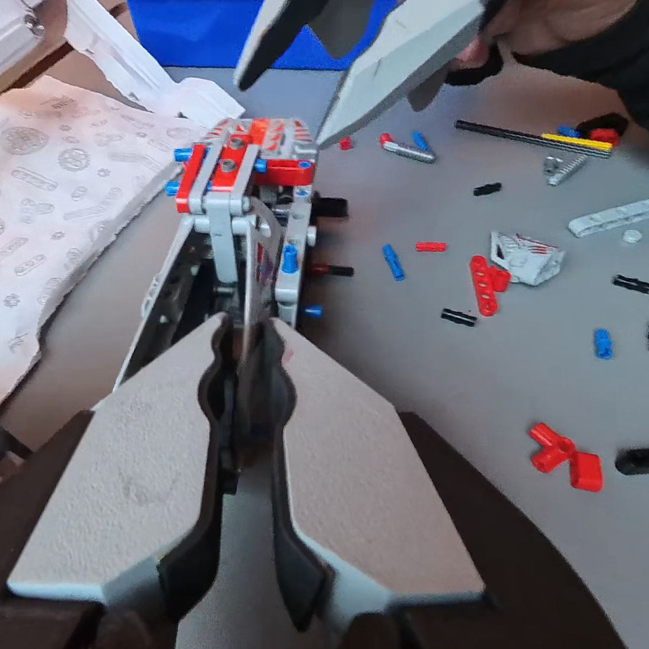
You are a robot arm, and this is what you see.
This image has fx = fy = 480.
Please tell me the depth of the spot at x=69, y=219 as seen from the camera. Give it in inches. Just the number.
10.6
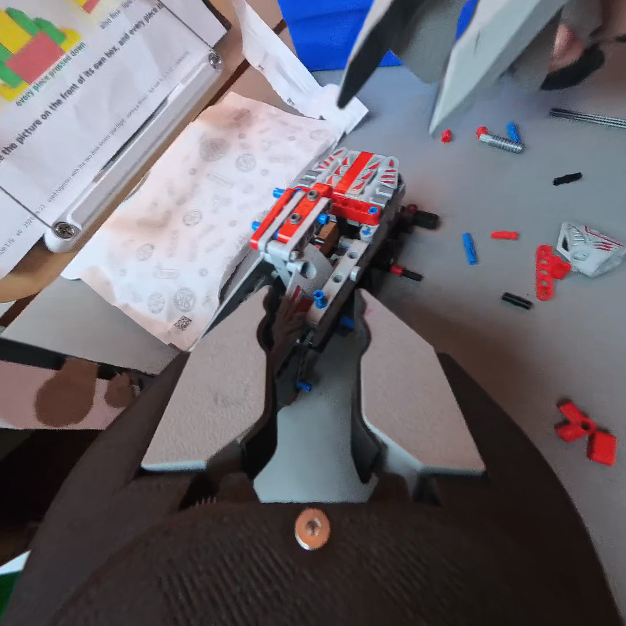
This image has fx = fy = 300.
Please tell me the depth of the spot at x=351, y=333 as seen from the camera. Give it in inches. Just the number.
8.2
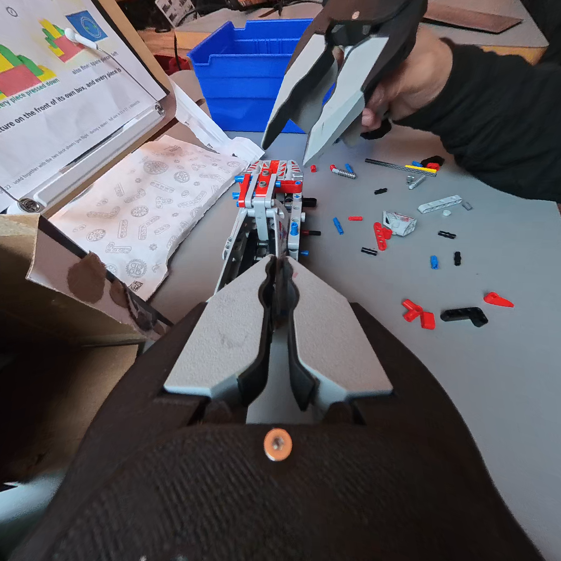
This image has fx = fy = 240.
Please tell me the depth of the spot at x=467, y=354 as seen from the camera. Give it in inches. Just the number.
7.3
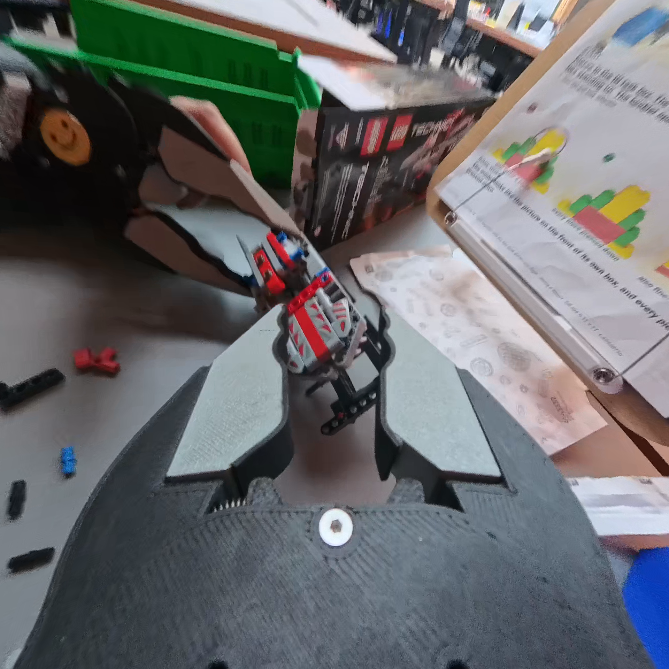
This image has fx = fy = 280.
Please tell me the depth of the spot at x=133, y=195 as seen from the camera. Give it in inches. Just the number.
7.3
